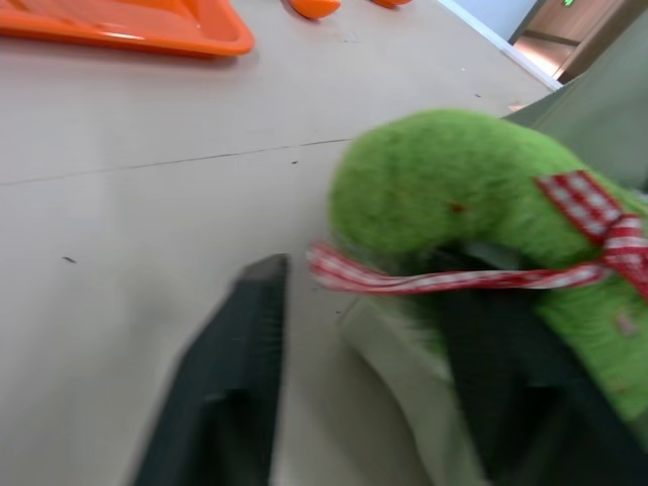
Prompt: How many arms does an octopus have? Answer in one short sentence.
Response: An octopus has eight arms.

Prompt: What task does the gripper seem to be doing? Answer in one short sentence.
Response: The gripper seems to be picking up or handling a green plush item with a ribbon.

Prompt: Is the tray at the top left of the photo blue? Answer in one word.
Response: No

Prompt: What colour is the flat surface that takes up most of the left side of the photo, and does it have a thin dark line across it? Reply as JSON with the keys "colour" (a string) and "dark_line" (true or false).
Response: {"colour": "light grey", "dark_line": true}

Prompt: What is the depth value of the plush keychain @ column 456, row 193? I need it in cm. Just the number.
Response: 7.6

